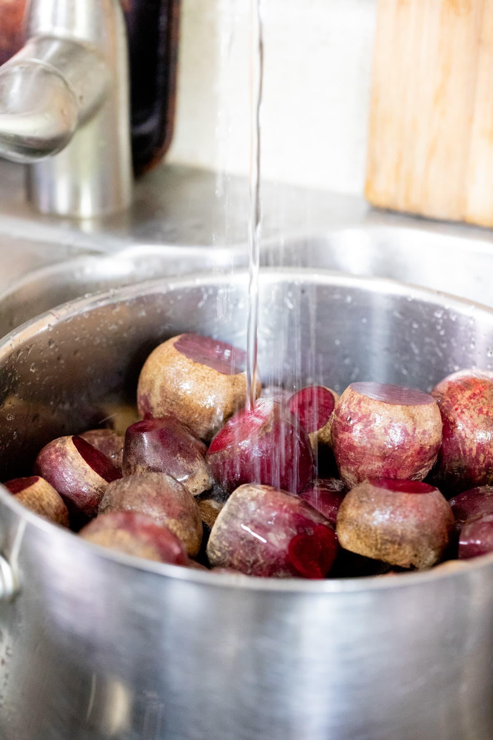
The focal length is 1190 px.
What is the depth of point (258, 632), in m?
0.527
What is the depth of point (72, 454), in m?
0.712
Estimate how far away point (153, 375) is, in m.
0.791
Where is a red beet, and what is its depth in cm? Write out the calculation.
Location: (272, 536)
Endpoints: (214, 524), (337, 547)
Apparent size = √((337 - 214)² + (547 - 524)²) = 125 px
Physical size ≈ 6.6 cm
Distance from the camera = focal length × physical size / apparent size = 1190 × 6.6 / 125 = 62.8 cm
